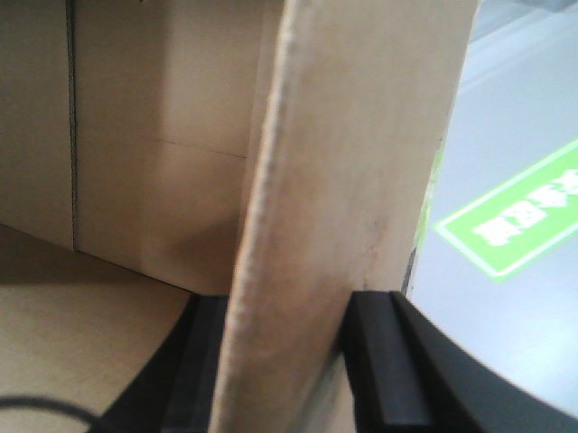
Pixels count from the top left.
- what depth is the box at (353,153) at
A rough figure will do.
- 9 centimetres.
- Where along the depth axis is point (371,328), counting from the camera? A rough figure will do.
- 9 centimetres.
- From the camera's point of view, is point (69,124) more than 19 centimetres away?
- Yep.
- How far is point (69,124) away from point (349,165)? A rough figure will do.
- 37 centimetres.
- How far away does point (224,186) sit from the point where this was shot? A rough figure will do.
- 36 centimetres.
